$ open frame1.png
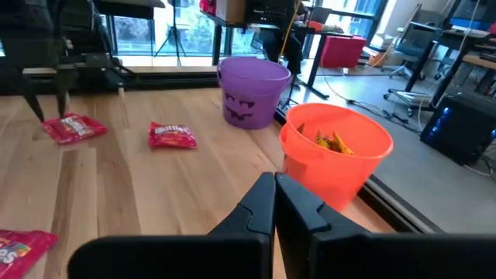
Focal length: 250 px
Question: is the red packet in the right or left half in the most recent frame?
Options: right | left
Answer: left

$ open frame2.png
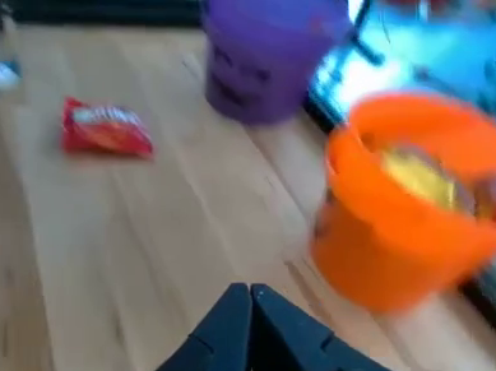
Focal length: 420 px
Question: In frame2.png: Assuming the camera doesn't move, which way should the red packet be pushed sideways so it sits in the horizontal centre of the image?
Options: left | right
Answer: right

